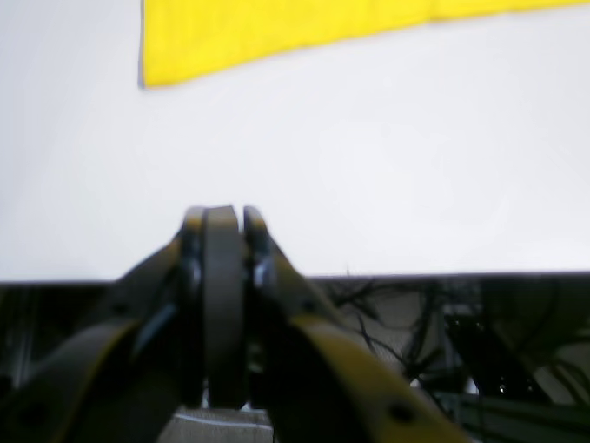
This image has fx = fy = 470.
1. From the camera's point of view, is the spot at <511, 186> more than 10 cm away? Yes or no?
yes
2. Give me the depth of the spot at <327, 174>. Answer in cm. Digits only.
19.8
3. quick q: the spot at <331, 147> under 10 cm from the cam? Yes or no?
no
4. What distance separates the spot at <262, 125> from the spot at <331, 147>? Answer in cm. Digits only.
3.1
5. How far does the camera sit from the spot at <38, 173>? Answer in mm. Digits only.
208
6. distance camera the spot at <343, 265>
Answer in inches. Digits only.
7.3
